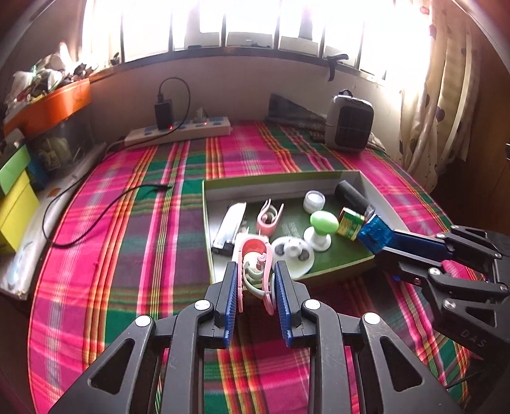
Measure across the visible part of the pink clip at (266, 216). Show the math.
Physical size ≈ 2.3 cm
Edge pixels: (258, 214), (278, 221)
Size in the image = √((278 − 258)² + (221 − 214)²) = 21 px
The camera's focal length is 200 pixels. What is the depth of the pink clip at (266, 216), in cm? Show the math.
Depth = focal length × physical size / size in the image = 200 × 2.3 / 21 = 21.9 cm
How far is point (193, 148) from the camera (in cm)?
36.8
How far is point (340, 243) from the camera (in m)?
0.220
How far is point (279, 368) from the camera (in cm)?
12.5
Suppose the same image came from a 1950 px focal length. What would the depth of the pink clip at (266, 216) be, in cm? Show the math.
Depth = focal length × physical size / size in the image = 1950 × 2.3 / 21 = 213.6 cm
